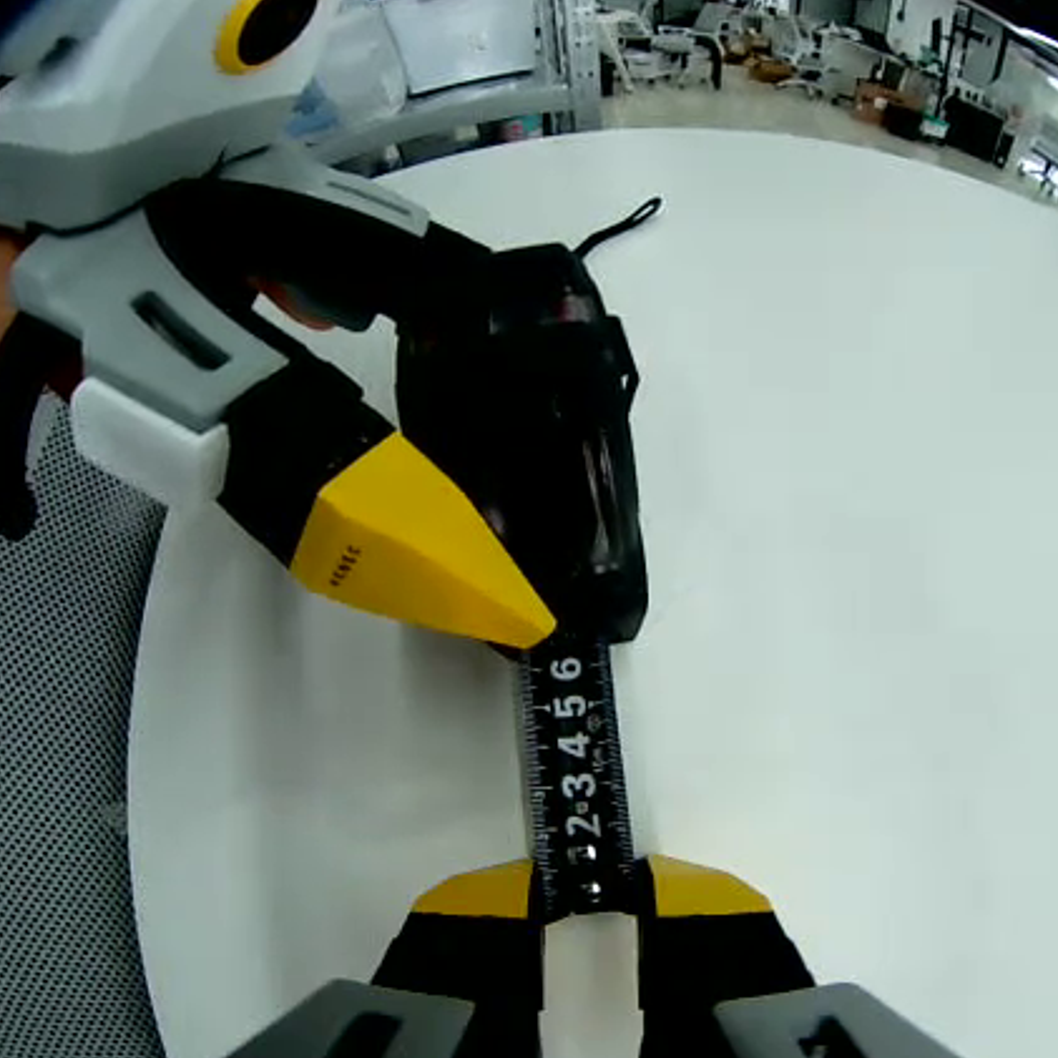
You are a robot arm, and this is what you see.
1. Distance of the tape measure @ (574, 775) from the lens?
119 millimetres
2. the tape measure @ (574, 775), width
23 millimetres
